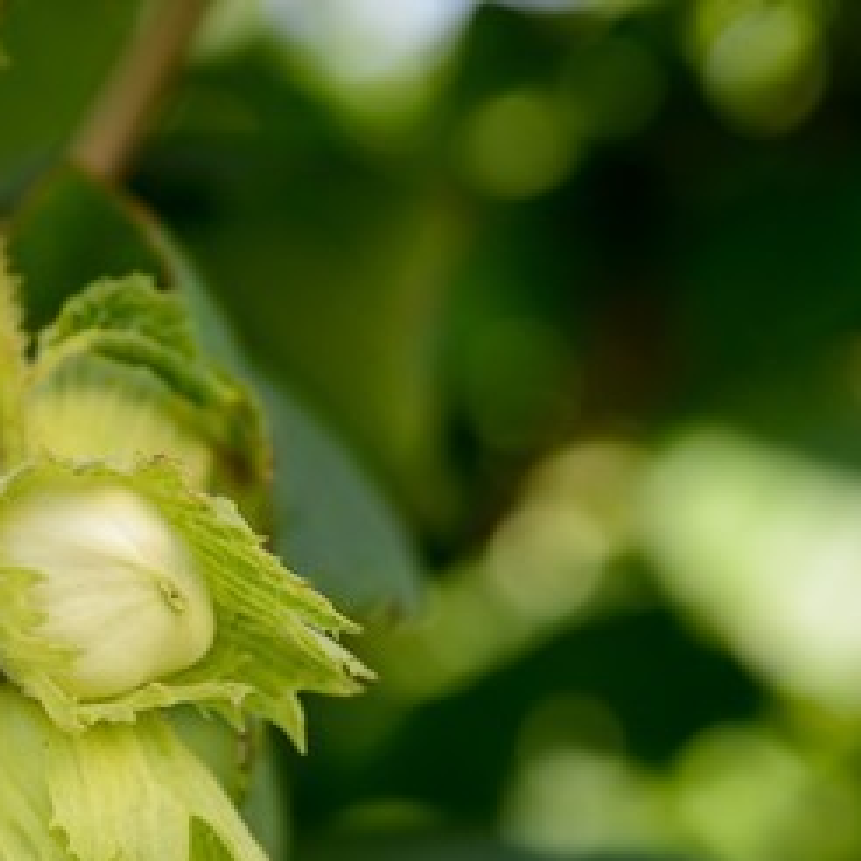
[request] distance the green leaf near (306, 442) and the unripe nut near (103, 586)
[reply] 7.2 centimetres
